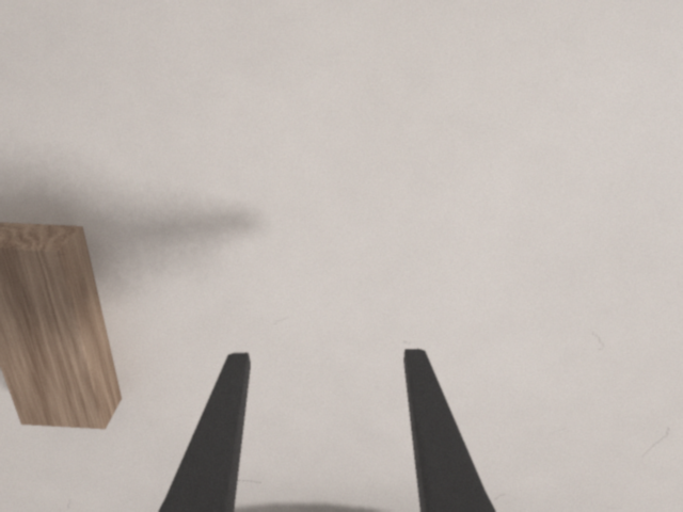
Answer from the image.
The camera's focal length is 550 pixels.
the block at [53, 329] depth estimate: 6.5 inches
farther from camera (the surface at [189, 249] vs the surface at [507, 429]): The surface at [507, 429]
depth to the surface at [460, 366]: 7.3 inches
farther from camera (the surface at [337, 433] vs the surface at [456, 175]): The surface at [337, 433]
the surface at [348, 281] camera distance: 6.7 inches
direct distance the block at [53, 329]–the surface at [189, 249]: 1.9 inches
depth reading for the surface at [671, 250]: 6.3 inches
